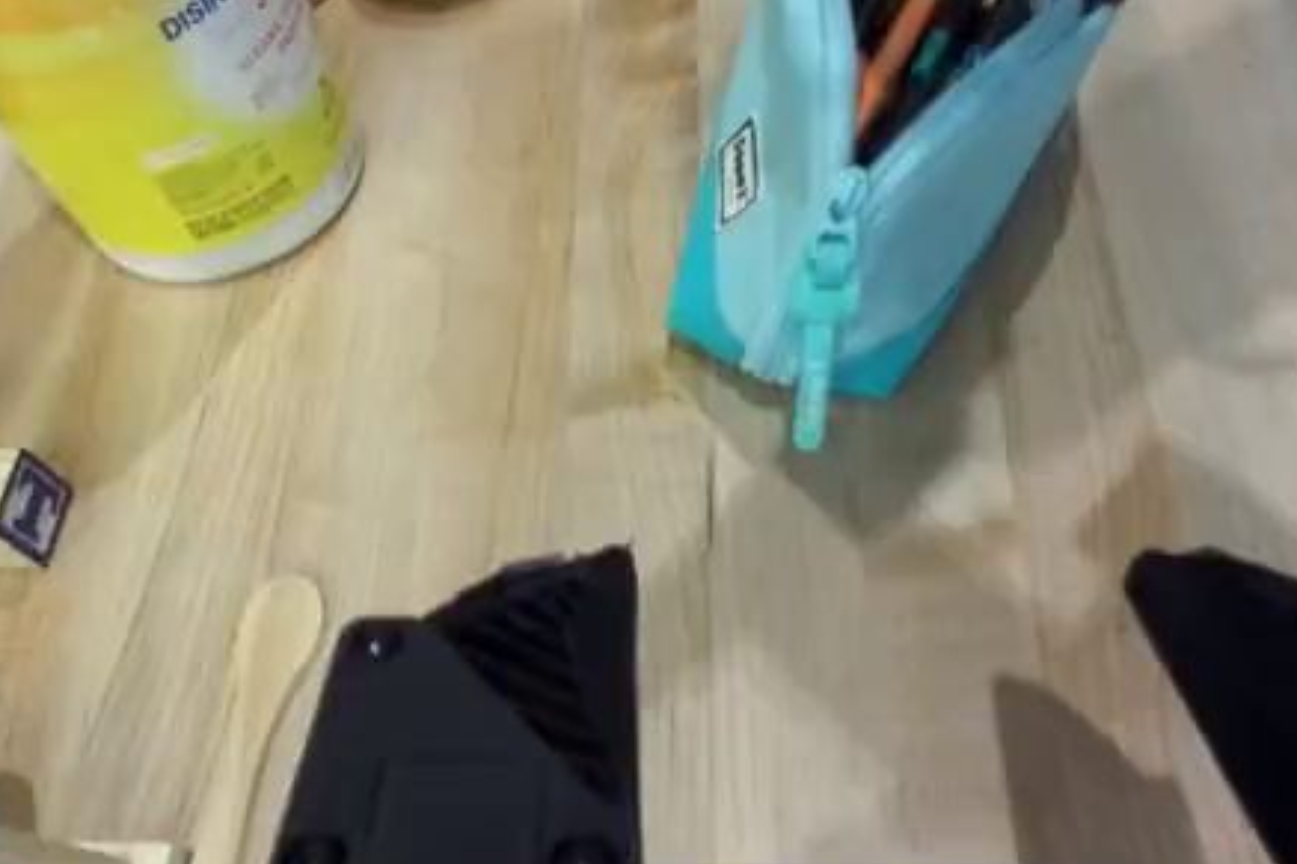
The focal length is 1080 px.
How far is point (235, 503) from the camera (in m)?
0.35
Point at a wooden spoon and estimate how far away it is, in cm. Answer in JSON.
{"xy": [277, 636], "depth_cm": 32.1}
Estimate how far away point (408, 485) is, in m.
0.34
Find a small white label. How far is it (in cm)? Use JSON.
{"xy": [740, 161], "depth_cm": 33.2}
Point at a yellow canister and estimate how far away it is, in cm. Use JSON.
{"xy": [138, 57], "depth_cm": 30.7}
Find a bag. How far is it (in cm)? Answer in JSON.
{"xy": [832, 241], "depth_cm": 28.3}
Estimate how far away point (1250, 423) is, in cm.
32.5
